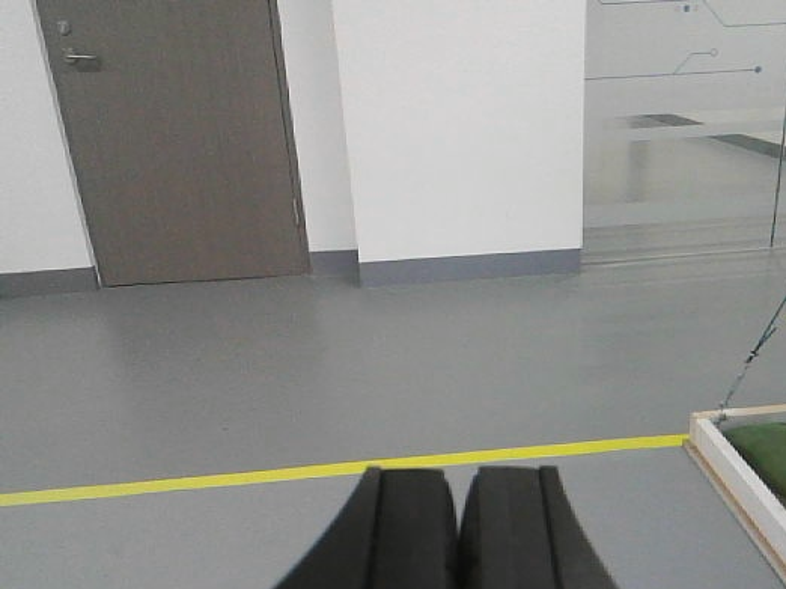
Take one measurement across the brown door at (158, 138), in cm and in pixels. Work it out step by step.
Actual size ~ 89.9 cm
Opposite edges: (70, 150), (291, 121)
Size in the image = sqrt((291 - 70)**2 + (150 - 121)**2) = 223 px
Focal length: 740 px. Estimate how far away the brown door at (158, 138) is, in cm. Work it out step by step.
Depth = focal length * actual size / size in the image = 740 * 89.9 / 223 = 298.3 cm
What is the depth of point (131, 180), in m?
3.135
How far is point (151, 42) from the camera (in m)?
2.958
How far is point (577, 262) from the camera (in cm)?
319.8
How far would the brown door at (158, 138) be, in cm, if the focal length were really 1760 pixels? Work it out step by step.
Depth = focal length * actual size / size in the image = 1760 * 89.9 / 223 = 709.5 cm
